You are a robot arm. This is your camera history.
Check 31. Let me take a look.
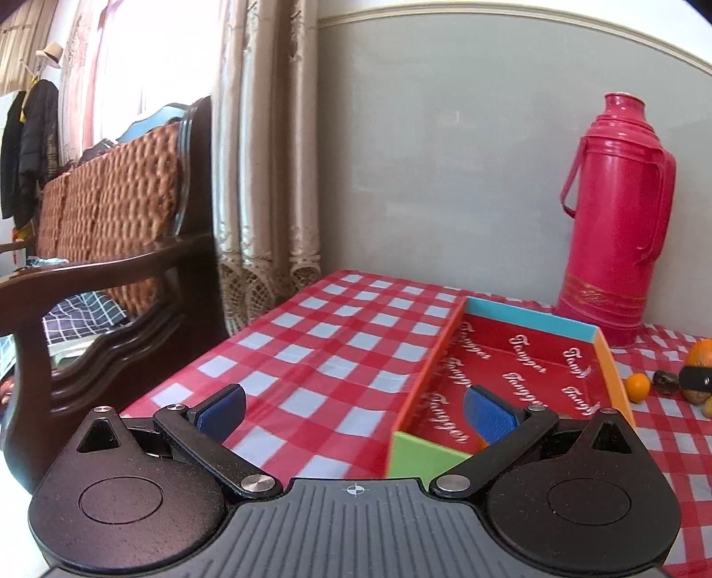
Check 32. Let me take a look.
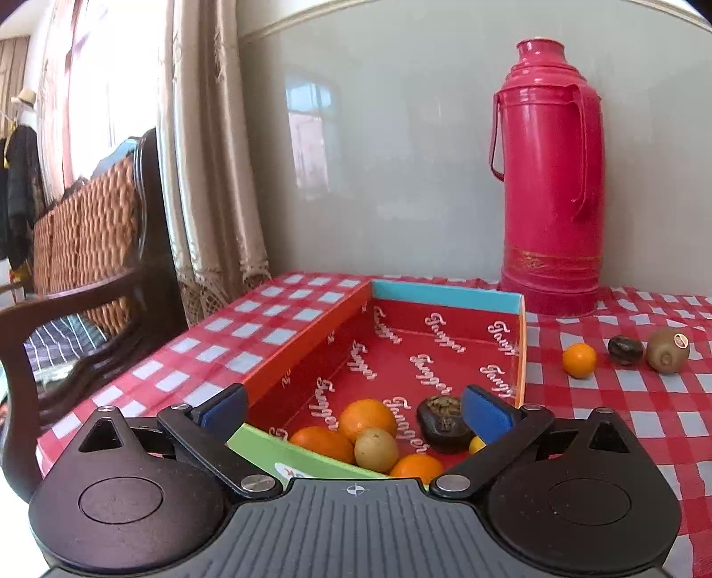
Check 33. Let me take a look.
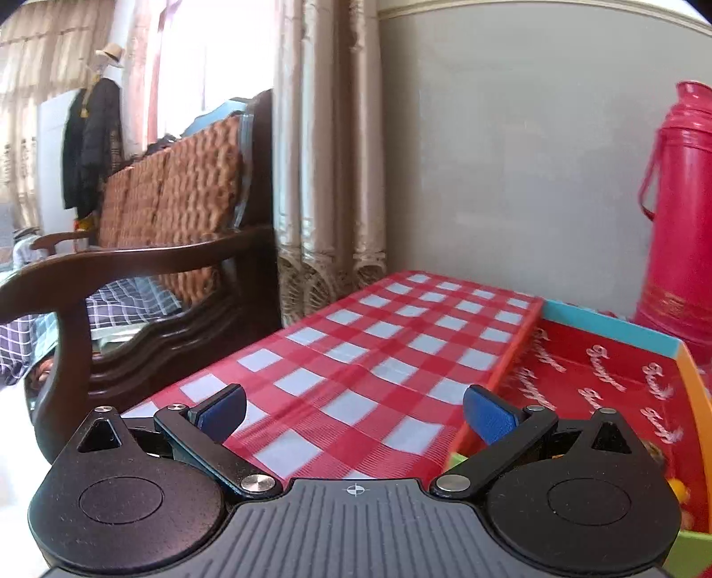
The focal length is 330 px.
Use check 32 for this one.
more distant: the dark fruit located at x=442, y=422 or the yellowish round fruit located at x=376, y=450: The dark fruit.
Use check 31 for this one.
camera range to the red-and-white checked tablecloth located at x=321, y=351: 36.1 centimetres.
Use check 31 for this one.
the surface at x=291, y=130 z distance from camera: 54.2 centimetres.
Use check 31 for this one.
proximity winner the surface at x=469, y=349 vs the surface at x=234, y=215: The surface at x=469, y=349.
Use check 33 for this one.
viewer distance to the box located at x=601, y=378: 25.3 centimetres.
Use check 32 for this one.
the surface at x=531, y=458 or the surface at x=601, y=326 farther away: The surface at x=601, y=326.
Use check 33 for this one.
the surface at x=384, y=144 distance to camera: 59.0 centimetres.
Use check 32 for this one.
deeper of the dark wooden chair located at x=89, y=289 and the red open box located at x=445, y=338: The dark wooden chair.
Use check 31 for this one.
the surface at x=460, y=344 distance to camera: 37.4 centimetres.
